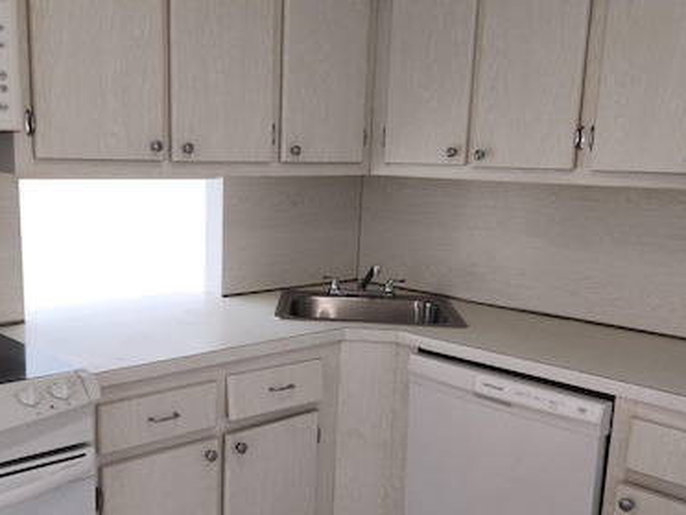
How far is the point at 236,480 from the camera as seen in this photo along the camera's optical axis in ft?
7.05

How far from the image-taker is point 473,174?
253 cm

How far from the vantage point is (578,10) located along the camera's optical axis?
7.38ft

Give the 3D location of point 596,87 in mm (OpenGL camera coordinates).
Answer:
(679, 455, -2244)

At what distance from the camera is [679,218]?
2.42 metres

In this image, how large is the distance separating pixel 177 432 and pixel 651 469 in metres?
1.15

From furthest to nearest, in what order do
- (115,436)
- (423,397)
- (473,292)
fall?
(473,292) > (423,397) > (115,436)

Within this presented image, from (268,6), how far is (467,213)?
1.03 metres

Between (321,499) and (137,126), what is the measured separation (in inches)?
49.5

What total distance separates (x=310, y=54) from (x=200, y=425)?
4.04 feet

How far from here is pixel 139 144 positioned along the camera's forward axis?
2.11m

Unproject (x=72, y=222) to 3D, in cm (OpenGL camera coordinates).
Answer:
(-87, 11, -245)

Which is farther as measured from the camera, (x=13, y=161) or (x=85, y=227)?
(x=85, y=227)

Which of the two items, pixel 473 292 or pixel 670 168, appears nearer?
pixel 670 168

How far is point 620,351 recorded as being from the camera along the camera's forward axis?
7.31ft

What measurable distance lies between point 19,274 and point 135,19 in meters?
0.79

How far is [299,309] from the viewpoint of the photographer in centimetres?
277

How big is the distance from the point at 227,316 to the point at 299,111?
69cm

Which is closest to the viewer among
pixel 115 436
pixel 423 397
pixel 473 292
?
pixel 115 436

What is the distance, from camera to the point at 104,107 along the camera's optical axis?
6.64ft

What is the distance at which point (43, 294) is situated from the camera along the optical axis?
7.90ft

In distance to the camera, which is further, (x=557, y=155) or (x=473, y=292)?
(x=473, y=292)

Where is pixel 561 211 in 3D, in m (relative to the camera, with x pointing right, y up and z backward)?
(0.71, 0.15, -2.67)
